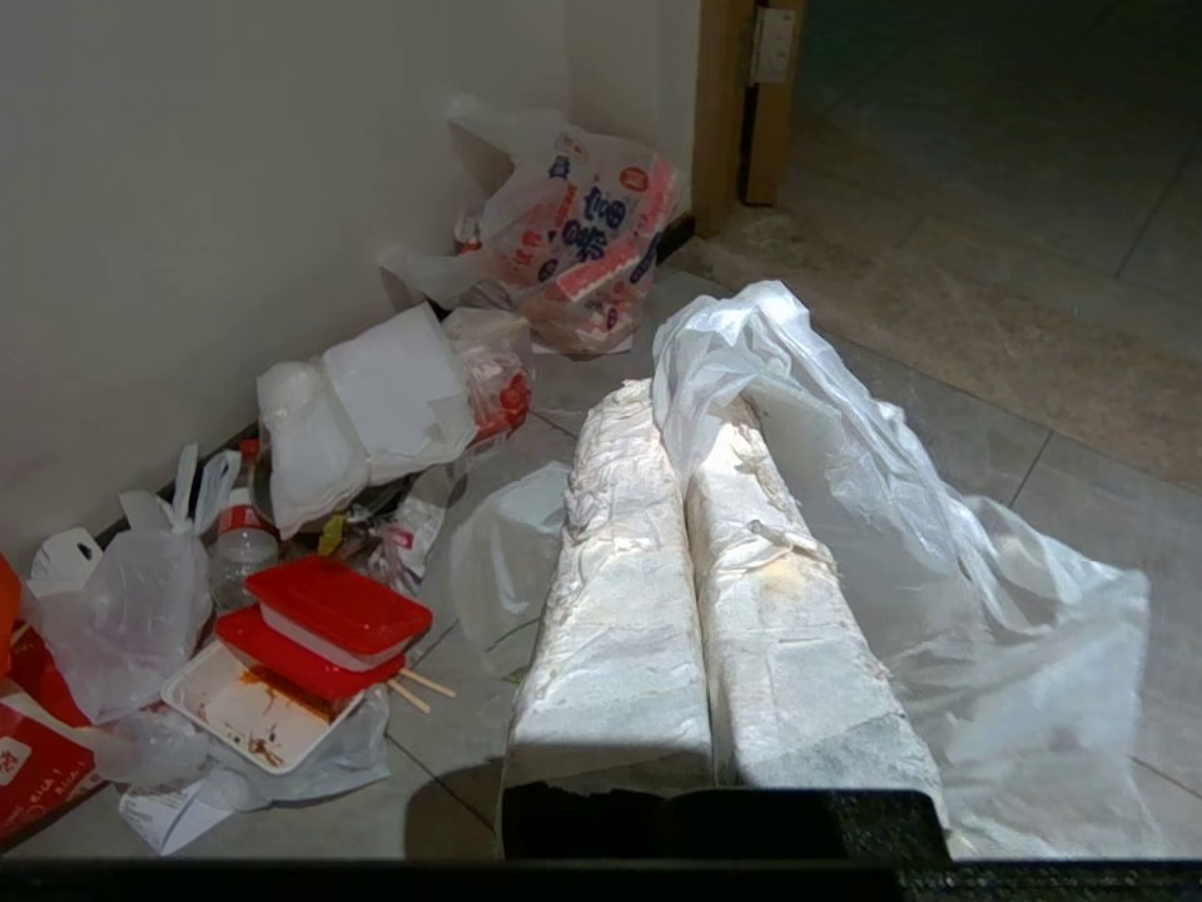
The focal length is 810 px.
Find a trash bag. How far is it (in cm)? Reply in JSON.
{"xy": [576, 214], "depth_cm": 99.7}
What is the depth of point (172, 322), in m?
0.840
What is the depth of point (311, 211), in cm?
91.1
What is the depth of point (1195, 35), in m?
1.742
